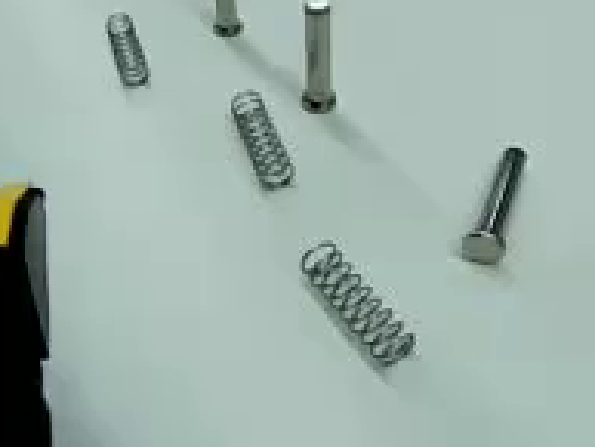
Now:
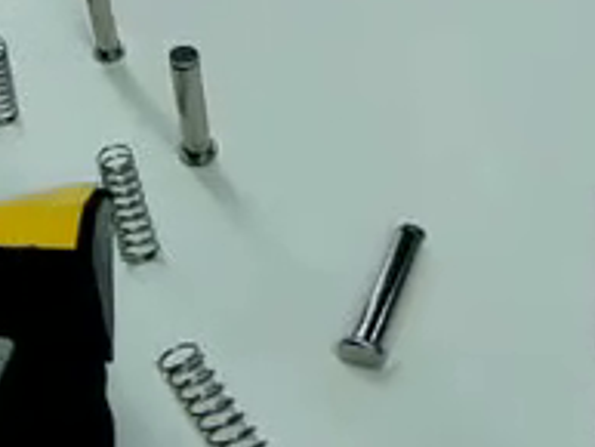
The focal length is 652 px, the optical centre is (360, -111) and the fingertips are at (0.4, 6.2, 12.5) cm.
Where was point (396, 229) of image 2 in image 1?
[502, 152]
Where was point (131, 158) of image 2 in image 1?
[262, 104]
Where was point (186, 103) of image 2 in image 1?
[316, 55]
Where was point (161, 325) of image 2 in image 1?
[300, 232]
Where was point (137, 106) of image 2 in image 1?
[257, 68]
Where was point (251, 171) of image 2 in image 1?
[368, 115]
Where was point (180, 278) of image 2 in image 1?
[312, 198]
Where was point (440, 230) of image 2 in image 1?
[536, 157]
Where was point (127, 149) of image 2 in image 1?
[259, 96]
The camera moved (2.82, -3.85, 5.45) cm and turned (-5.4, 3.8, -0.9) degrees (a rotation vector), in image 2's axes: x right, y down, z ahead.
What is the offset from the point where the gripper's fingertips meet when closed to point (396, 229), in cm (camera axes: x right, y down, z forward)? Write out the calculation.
Match in image 1: (502, 152)
Lens distortion: too large to triangulate
Depth by eye ~ 22.3 cm
Right of the camera ~ 1.4 cm
Down from the camera ~ 12.9 cm
From the fingertips = (right, down, depth) - fingertips = (1.4, 12.9, 22.3) - (0.4, 6.2, 12.5) = (1.0, 6.7, 9.8) cm
Between the fingers? no
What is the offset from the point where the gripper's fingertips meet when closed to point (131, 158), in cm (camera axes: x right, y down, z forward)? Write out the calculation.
Match in image 1: (262, 104)
Lens distortion: too large to triangulate
Depth by eye ~ 23.8 cm
Right of the camera ~ -9.3 cm
Down from the camera ~ 11.0 cm
From the fingertips = (right, down, depth) - fingertips = (-9.3, 11.0, 23.8) - (0.4, 6.2, 12.5) = (-9.7, 4.8, 11.3) cm
Between the fingers? no
